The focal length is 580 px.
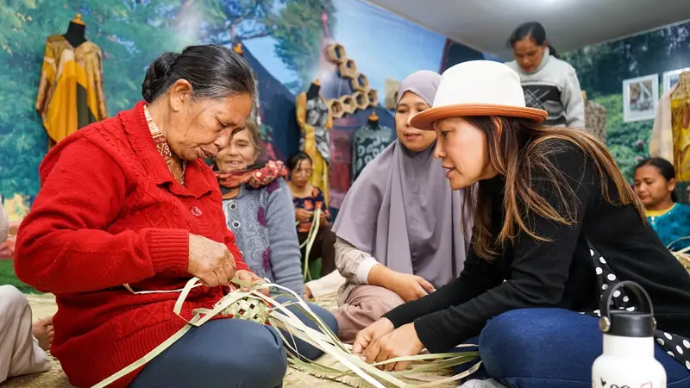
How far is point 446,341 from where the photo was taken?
4.49ft

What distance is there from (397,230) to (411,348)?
0.92 metres

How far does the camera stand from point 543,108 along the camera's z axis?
3908 mm

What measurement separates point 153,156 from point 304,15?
4637 mm

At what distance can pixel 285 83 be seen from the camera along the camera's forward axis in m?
5.52

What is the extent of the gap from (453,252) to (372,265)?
34cm

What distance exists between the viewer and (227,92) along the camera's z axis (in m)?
1.43

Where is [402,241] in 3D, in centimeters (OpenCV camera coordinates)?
(23, 19, 227)

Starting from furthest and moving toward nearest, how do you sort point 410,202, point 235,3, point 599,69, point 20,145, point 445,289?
point 599,69
point 235,3
point 20,145
point 410,202
point 445,289

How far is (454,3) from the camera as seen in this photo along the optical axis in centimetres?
643

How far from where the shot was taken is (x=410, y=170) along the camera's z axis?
2.40 meters

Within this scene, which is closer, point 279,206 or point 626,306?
point 626,306

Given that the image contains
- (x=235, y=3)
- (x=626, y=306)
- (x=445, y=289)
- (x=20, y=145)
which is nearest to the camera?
(x=626, y=306)

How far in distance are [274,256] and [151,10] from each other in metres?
2.86

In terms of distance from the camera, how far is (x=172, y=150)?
147cm

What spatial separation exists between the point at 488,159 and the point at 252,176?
1.29 meters

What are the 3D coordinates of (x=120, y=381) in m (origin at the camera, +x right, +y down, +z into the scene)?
(-0.48, 0.40, 1.25)

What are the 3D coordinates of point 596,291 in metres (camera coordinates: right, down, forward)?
(0.60, 0.23, 1.38)

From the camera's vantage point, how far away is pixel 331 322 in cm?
192

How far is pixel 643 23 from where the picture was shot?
278 inches

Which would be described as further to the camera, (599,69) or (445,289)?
(599,69)

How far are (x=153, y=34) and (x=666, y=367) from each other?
13.8ft

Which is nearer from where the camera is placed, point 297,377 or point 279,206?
point 297,377
